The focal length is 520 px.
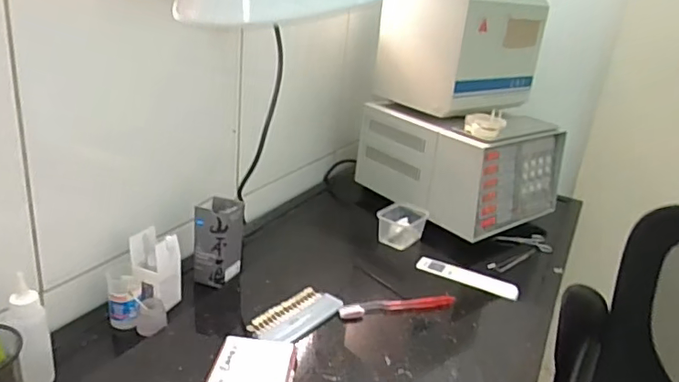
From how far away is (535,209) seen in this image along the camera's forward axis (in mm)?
1181

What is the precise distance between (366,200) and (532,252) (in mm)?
443

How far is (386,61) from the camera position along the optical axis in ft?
3.76

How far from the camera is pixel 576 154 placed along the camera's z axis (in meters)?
1.43

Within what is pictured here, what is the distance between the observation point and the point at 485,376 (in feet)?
2.26

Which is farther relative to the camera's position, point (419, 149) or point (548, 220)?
point (548, 220)

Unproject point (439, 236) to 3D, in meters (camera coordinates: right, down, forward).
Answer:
(0.205, 0.093, 1.072)

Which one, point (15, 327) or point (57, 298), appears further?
point (57, 298)

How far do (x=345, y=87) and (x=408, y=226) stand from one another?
417mm

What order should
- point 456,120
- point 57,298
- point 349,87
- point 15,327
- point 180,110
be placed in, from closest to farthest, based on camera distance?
point 15,327
point 57,298
point 180,110
point 456,120
point 349,87

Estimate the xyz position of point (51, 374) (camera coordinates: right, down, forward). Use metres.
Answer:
(-0.340, 0.217, 0.641)

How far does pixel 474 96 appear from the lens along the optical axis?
41.74 inches

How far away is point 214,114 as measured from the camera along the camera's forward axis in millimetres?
968

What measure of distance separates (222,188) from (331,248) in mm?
327

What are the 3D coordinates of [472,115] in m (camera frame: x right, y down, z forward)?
(0.268, -0.153, 1.047)

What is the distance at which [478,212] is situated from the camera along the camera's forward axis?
1031mm

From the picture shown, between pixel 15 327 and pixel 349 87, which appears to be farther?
pixel 349 87

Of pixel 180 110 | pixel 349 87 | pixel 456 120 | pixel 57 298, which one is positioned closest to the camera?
pixel 57 298

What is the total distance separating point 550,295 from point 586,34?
29.77 inches

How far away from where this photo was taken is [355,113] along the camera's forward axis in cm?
133.8

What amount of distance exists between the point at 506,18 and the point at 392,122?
31.1 centimetres

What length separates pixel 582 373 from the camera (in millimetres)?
779

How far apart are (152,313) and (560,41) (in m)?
1.23
